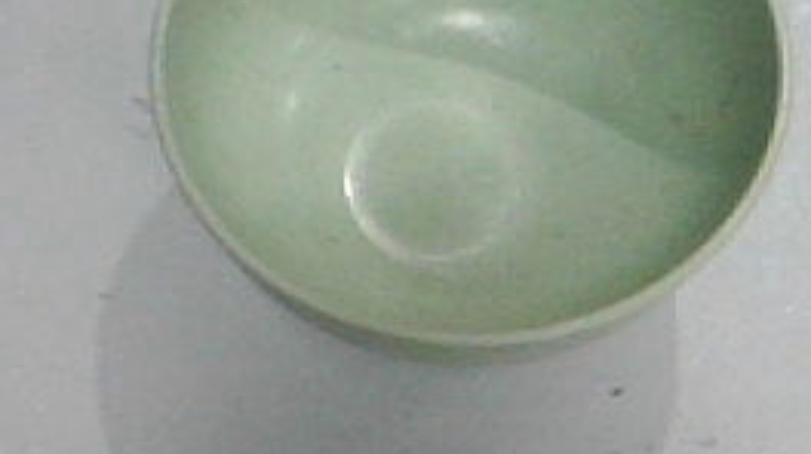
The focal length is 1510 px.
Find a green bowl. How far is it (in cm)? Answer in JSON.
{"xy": [468, 84], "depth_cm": 36.5}
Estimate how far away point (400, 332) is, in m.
0.288
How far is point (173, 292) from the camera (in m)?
0.363
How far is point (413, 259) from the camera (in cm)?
35.2
